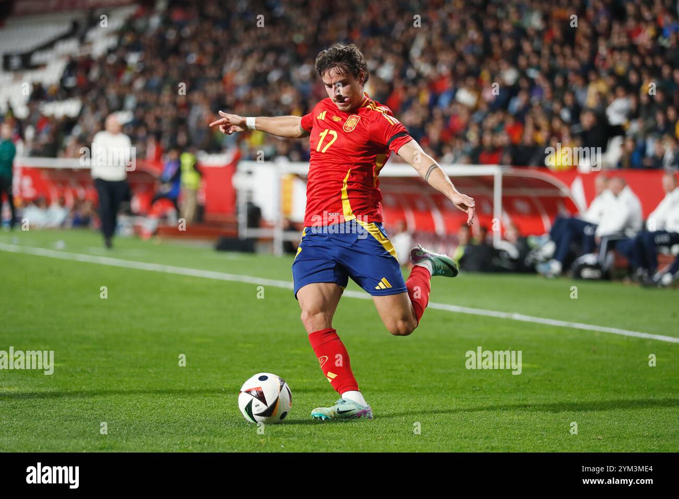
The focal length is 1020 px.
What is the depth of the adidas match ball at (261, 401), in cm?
574.6
